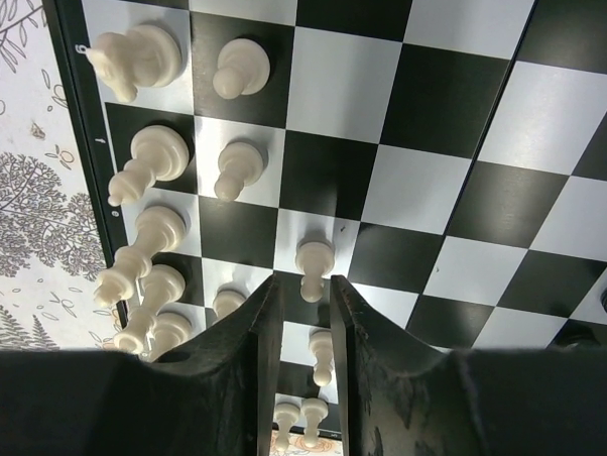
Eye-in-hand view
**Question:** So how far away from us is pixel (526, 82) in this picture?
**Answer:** 4.6 inches

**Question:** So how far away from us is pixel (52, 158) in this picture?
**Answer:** 6.8 inches

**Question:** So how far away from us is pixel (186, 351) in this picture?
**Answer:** 3.1 inches

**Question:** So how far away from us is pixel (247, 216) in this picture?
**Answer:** 6.1 inches

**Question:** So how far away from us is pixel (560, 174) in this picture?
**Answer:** 5.1 inches

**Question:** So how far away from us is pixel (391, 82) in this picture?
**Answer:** 4.7 inches

